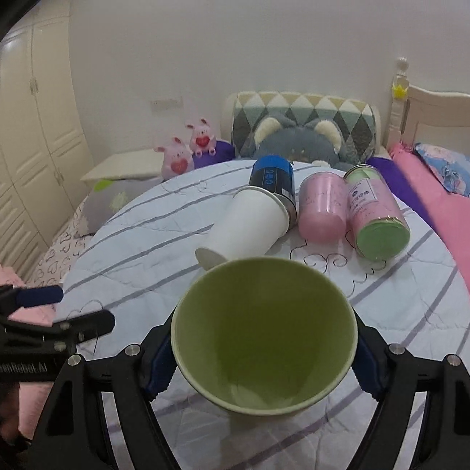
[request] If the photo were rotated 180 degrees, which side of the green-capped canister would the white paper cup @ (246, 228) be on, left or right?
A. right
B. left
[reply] A
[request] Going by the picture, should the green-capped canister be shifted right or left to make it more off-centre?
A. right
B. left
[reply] A
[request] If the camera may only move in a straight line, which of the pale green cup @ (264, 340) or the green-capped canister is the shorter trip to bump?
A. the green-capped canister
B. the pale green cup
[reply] B
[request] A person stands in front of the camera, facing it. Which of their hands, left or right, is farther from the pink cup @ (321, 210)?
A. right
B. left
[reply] A
